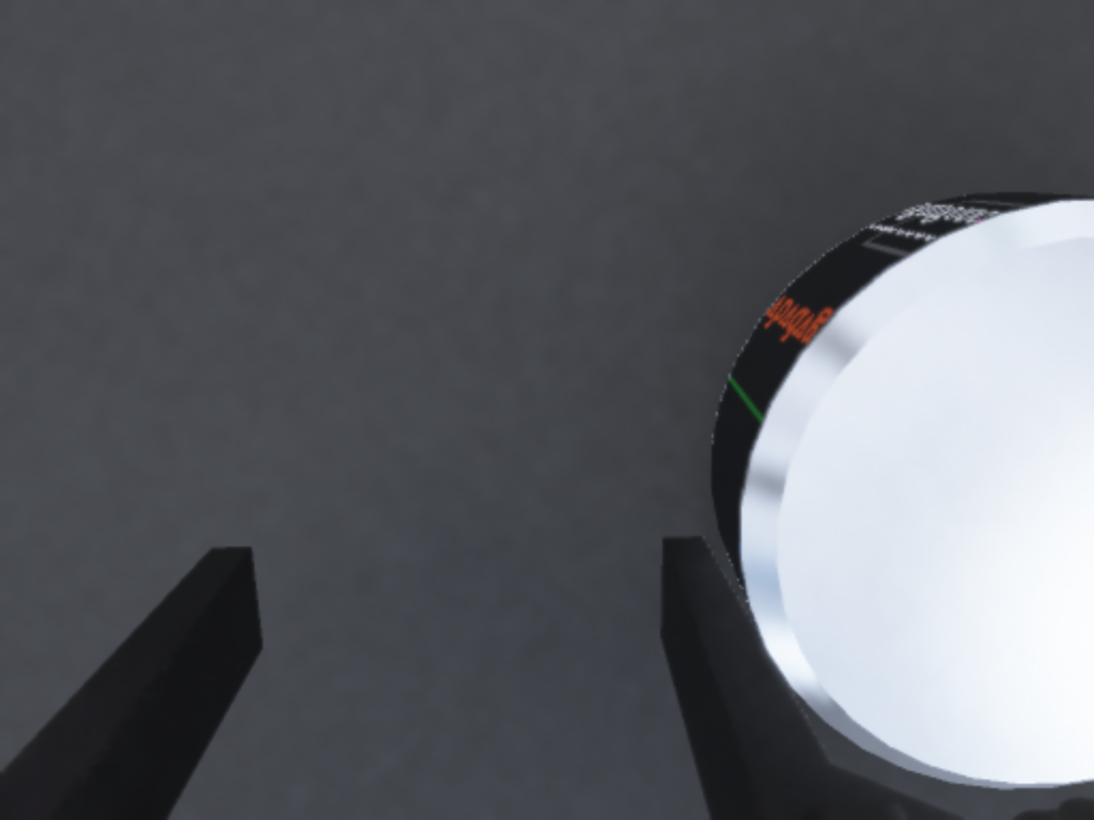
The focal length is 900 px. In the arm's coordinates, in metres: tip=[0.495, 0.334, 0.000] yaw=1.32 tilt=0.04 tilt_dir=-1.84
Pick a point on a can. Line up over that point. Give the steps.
Can: pixel (928, 487)
Going straight down, the gripper lands at: (489, 474)
Gap right in the image: about 0.060 m
Gap up in the image: about 0.010 m
Image right, in the arm's axes = (cos(yaw), sin(yaw)) = (cos(1.32), sin(1.32)) = (0.248, 0.969)
Image up, in the arm's axes = (-sin(yaw), cos(yaw)) = (-0.969, 0.248)
Move = gap right * image right + gap up * image up = 0.060 * (0.248, 0.969) + 0.010 * (-0.969, 0.248) = (0.005, 0.061) m
Target = tip + move = (0.495, 0.334) + (0.005, 0.061) = (0.500, 0.395) m
Distance to move = sqrt(0.005^2 + 0.061^2) = 0.061 m
Lined up to begin with (within 0.02 m)? 0.061 >= 0.02, so no
